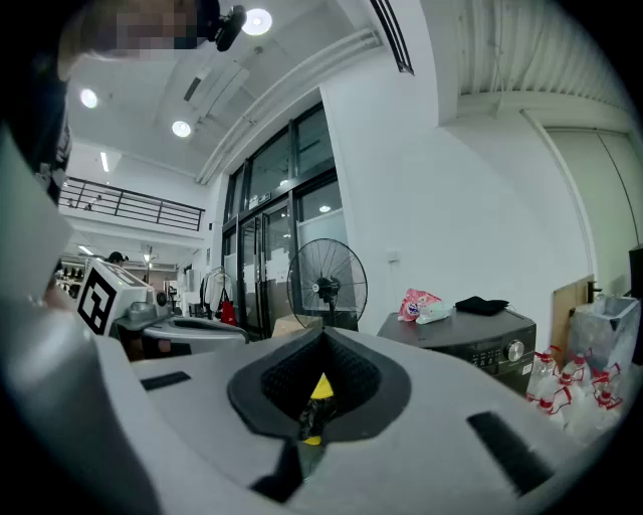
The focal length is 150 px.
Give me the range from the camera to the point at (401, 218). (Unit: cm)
About 121.6 centimetres.
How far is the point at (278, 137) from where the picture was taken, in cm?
About 282.7 centimetres.
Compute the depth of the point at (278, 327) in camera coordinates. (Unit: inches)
About 61.0 inches.
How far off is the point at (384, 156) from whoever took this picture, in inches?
About 52.2 inches.
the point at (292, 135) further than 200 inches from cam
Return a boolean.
False
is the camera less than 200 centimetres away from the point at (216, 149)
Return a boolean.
False
